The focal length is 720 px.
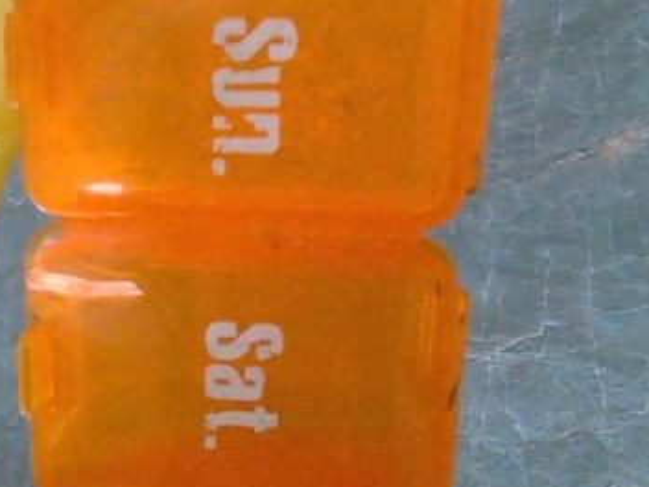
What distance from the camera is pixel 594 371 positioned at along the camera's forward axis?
25.0cm

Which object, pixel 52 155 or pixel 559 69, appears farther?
pixel 559 69

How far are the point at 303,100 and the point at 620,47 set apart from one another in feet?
0.871

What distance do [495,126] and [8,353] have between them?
0.960ft

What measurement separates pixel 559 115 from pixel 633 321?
89 mm

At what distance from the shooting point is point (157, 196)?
6.5 centimetres

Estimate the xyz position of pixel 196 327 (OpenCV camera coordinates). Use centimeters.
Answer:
(-1.2, 0.8, 6.5)

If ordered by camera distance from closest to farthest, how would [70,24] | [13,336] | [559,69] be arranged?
[70,24] → [559,69] → [13,336]

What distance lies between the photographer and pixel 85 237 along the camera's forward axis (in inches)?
2.58

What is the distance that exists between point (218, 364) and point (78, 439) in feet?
0.053

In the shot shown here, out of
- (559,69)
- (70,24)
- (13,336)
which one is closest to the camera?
(70,24)

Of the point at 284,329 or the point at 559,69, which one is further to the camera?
the point at 559,69

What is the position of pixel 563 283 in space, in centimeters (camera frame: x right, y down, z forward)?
(8.5, 1.5, 26.7)

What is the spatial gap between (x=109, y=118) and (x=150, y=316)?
0.060ft

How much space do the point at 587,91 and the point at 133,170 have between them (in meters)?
0.262

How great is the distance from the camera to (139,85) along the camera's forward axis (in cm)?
6.4

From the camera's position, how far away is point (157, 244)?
6.5 cm

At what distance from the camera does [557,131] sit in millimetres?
293

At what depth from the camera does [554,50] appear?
30.8 centimetres

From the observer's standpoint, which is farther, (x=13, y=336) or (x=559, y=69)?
(x=13, y=336)

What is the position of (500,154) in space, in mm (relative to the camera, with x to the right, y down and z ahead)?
(69, -35, 300)

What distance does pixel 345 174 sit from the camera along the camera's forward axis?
0.064m

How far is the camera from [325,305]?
65mm
